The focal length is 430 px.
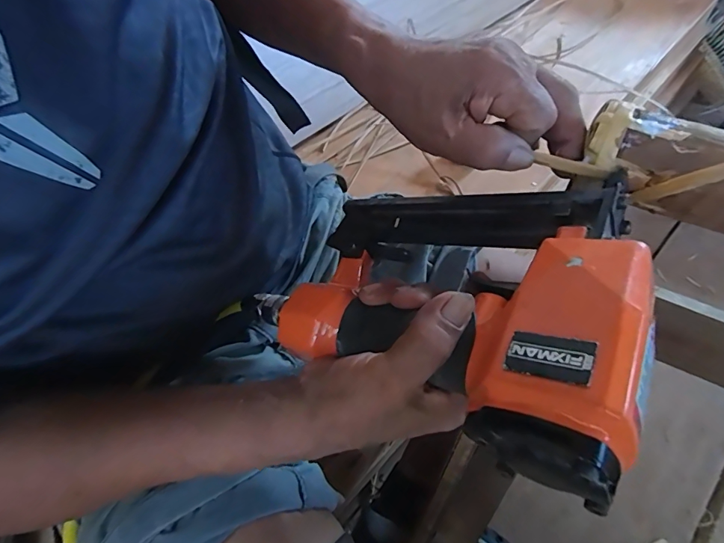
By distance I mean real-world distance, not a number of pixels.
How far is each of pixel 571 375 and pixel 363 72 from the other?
0.671 feet

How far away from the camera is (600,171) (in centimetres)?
24.0

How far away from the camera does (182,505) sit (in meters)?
0.26

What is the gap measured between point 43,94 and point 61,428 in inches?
6.69

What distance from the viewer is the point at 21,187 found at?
7.25 inches

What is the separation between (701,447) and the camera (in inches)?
28.78

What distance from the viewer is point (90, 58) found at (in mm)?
185

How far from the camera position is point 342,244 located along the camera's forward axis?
12.81 inches

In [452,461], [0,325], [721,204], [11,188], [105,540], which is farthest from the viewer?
[452,461]

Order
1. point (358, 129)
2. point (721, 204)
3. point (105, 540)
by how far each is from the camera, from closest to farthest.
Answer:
point (721, 204) → point (105, 540) → point (358, 129)

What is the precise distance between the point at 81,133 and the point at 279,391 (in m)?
0.16

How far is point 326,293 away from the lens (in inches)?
10.36

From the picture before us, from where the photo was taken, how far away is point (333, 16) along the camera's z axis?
0.26 metres

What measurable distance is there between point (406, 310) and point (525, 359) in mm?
81

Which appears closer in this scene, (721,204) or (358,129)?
(721,204)

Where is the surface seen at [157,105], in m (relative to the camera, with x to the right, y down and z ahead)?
(-0.104, -0.084, 0.217)

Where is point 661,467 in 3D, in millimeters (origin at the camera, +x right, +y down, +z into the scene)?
(503, 328, 715)

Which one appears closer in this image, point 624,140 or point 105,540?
point 624,140

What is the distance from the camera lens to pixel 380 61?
24.7 cm

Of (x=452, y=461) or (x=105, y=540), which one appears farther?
(x=452, y=461)

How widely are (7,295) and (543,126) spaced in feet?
0.93

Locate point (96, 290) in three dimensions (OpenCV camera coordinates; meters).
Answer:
(-0.152, 0.011, 0.244)
